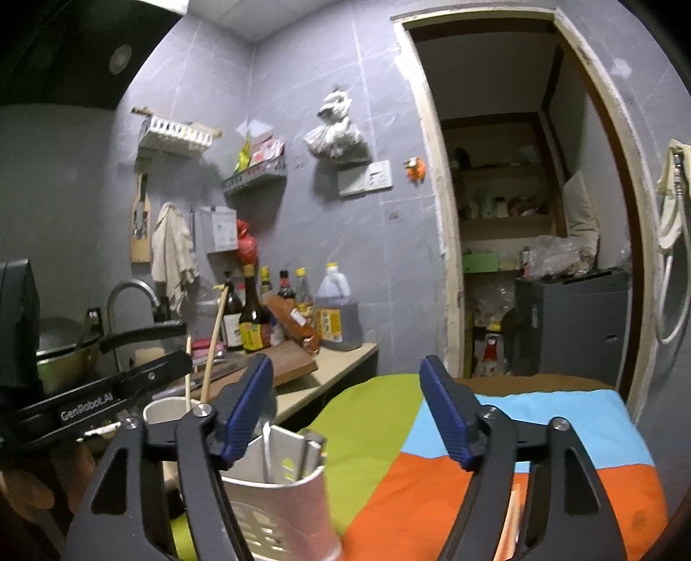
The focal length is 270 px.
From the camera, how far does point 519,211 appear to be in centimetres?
156.9

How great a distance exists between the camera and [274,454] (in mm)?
176

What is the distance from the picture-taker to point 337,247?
0.829m

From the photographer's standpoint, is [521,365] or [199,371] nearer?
[199,371]

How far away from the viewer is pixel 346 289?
0.750 metres

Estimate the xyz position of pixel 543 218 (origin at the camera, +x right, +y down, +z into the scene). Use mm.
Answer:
(1466, -509, 1479)

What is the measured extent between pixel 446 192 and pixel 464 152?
1.429 meters

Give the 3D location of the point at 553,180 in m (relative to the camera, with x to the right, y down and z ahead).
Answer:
(1.490, -0.768, 1.323)

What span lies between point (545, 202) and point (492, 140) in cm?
62.2

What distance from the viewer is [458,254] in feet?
2.286

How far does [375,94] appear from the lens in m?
0.708

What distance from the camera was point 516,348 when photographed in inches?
49.18

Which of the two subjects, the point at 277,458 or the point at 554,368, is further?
the point at 554,368

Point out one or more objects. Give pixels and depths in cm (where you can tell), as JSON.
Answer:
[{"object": "metal spoon", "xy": [266, 436], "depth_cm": 17.8}, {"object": "open doorway", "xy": [518, 215], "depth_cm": 156.6}, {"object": "holder", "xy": [280, 513]}]

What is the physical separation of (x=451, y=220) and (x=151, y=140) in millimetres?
940

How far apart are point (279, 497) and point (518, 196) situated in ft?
6.965

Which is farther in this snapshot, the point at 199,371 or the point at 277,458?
the point at 199,371

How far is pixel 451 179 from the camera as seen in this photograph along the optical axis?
70.7 centimetres
